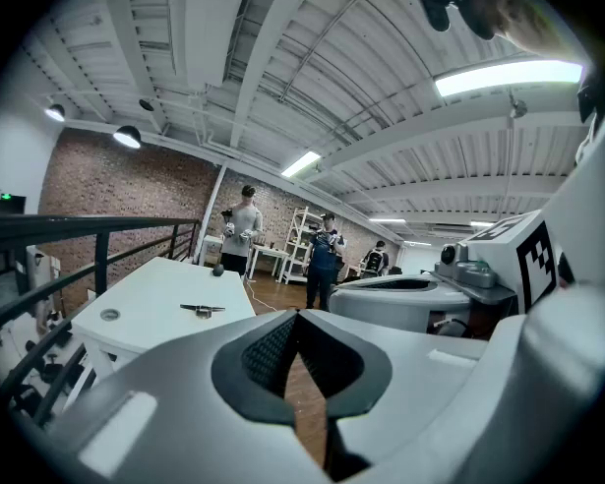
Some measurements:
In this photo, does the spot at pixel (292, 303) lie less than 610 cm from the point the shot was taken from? Yes.
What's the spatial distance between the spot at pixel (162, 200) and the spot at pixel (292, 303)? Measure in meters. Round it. 3.58
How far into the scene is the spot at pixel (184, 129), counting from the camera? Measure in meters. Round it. 2.40
